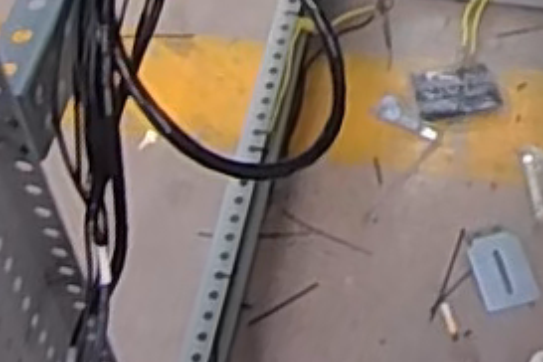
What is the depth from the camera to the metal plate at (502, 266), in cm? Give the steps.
Edge pixels: (487, 231), (514, 308)
Actual span across the line of sight ≈ 7.9 cm
Span in the image = √((514 − 487)² + (308 − 231)²) = 82 px
Focal length ≈ 1110 px
Distance from the camera = focal length × actual span / span in the image = 1110 × 7.9 / 82 = 106.9 cm
